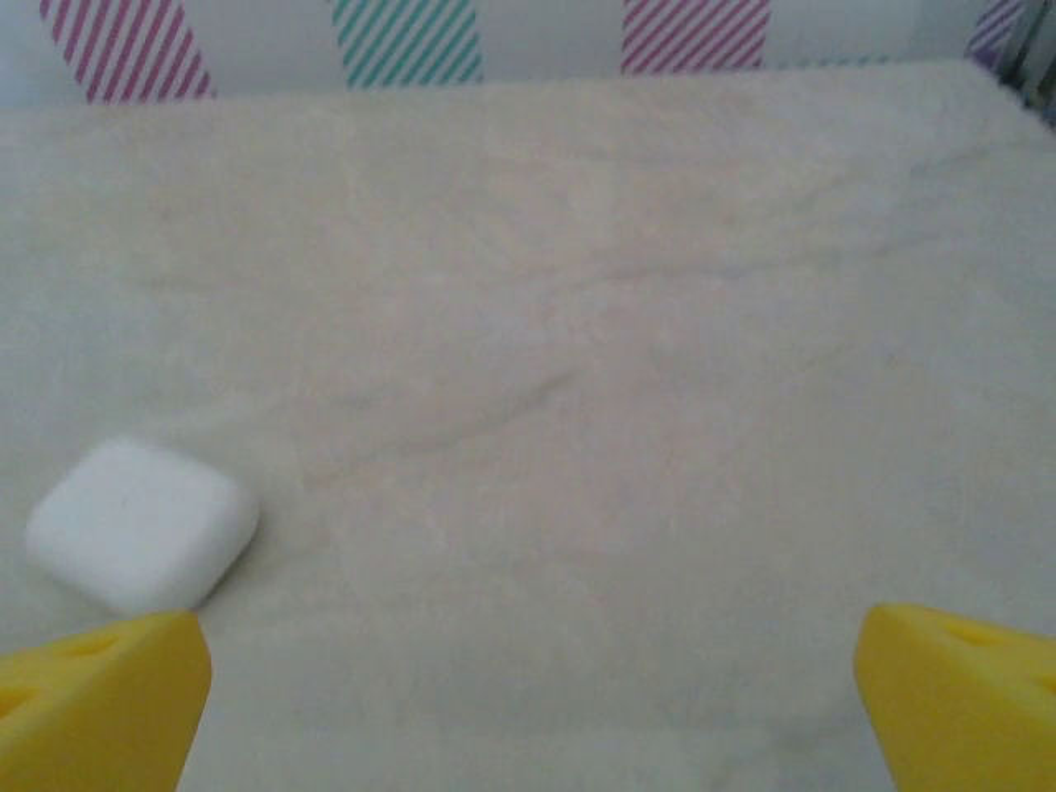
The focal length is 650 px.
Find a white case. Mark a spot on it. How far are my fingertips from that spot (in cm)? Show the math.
Where the fingertips would meet: pixel (530, 642), depth ~ 9.3 cm
White case: pixel (144, 522), depth ~ 17.3 cm
Ahead = object depth - fingertip depth = 17.3 - 9.3 = 8.0 cm
Right of the fingertips ~ -10.3 cm
Down from the fingertips ~ -0.2 cm
Distance = sqrt(ahead**2 + right**2 + down**2) = sqrt(8.0**2 + (-10.3)**2 + (-0.2)**2) = 13.0 cm
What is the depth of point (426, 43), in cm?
39.9
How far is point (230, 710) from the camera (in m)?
0.160
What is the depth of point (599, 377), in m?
0.226
